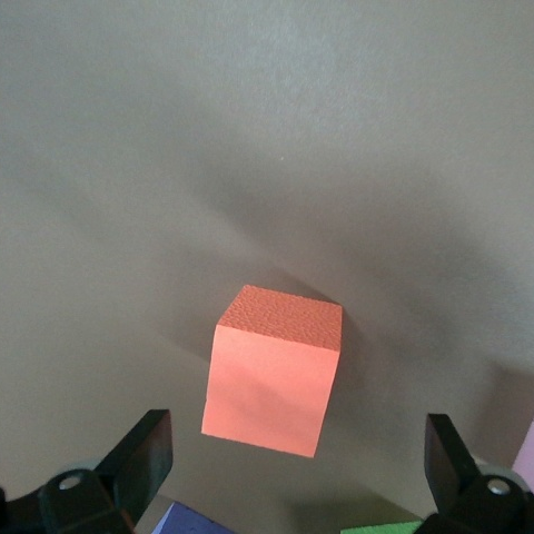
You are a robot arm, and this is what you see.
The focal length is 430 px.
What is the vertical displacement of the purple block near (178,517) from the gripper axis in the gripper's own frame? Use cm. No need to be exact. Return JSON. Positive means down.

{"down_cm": 12}

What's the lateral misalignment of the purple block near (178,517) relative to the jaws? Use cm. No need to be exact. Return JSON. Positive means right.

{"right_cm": -9}

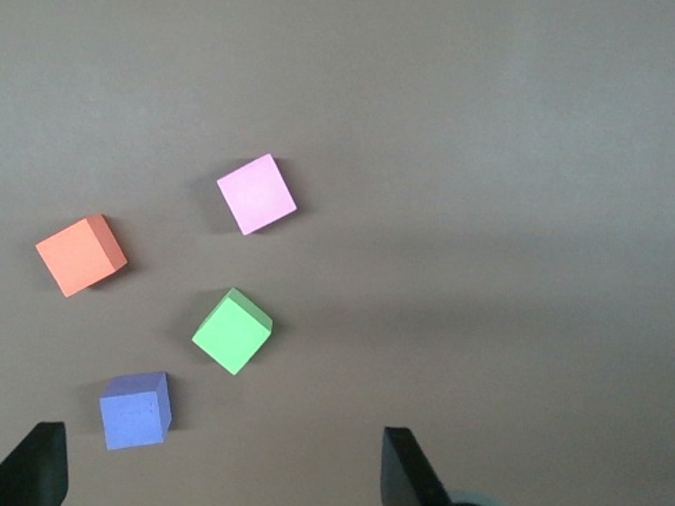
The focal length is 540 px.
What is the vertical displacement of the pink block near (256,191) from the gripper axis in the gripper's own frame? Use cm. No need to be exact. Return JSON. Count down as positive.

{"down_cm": -9}

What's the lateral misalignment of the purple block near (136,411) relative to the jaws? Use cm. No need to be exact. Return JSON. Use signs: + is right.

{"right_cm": -12}

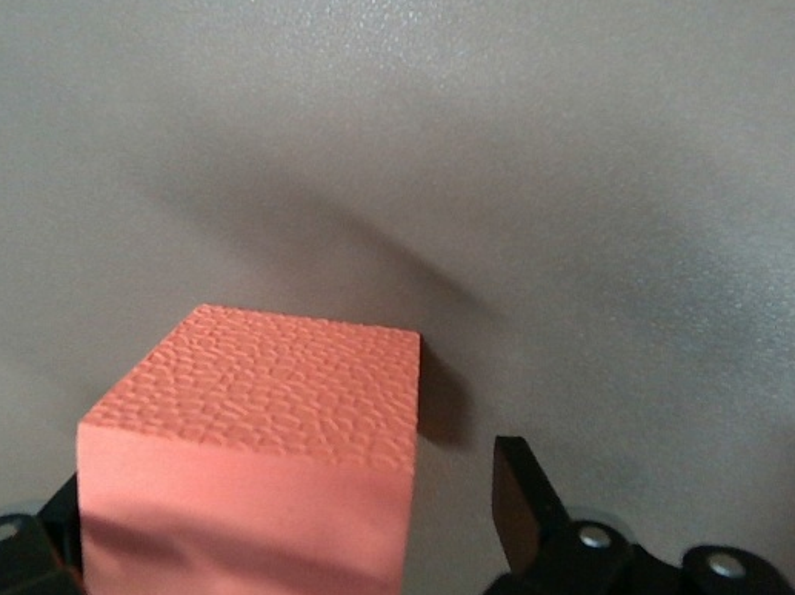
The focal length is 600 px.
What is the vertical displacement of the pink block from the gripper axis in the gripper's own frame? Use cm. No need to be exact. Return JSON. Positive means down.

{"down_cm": -3}

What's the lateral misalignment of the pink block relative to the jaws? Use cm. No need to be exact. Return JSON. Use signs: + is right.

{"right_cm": -1}

